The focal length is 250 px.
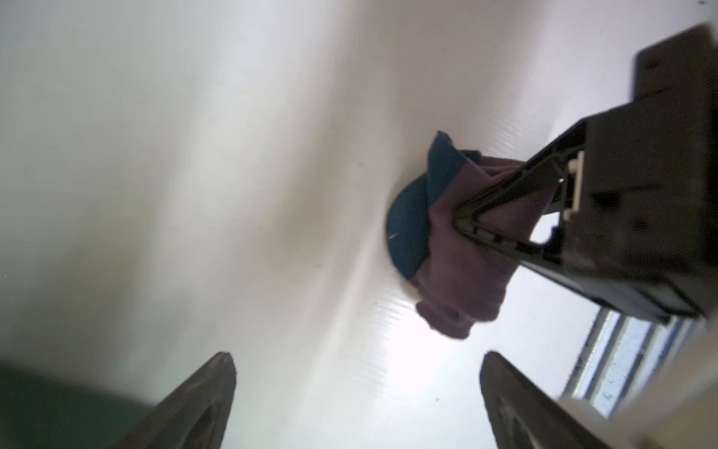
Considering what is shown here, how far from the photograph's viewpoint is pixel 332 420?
0.188 metres

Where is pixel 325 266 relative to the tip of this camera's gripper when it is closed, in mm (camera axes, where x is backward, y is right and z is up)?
(-84, -23, 23)

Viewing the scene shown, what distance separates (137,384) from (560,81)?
1.189ft

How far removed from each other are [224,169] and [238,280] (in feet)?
0.233

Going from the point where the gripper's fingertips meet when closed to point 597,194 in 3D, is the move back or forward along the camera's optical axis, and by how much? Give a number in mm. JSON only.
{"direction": "back", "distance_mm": 18}

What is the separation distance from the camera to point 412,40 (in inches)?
6.74

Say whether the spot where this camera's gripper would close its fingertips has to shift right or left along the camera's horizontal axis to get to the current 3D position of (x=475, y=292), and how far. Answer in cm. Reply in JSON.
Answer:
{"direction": "right", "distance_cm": 7.0}

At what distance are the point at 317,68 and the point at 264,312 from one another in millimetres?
161

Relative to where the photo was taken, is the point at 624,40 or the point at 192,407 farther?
the point at 624,40

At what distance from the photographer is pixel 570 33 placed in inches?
7.10

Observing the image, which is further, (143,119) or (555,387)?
(555,387)

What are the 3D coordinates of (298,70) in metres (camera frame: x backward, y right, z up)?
(-0.166, -0.040, 0.096)

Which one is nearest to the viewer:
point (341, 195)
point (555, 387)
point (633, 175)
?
point (633, 175)

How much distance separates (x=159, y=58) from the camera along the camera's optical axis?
0.521 ft

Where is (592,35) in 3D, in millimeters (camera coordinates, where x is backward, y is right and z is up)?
(-182, 171, 129)

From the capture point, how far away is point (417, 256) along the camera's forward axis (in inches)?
6.88

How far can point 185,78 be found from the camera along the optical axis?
6.34 inches

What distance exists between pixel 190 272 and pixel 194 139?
8.4 cm

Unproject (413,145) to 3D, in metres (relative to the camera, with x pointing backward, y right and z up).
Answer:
(-0.177, 0.038, 0.052)

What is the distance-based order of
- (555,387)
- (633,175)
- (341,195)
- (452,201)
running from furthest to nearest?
(555,387), (341,195), (452,201), (633,175)

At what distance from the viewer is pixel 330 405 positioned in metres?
0.187

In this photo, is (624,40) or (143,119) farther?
(624,40)

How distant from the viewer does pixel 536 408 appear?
0.066 metres

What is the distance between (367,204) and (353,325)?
83mm

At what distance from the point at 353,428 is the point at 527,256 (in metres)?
0.172

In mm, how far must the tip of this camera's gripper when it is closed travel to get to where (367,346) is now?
98

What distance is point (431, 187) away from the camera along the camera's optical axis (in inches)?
6.29
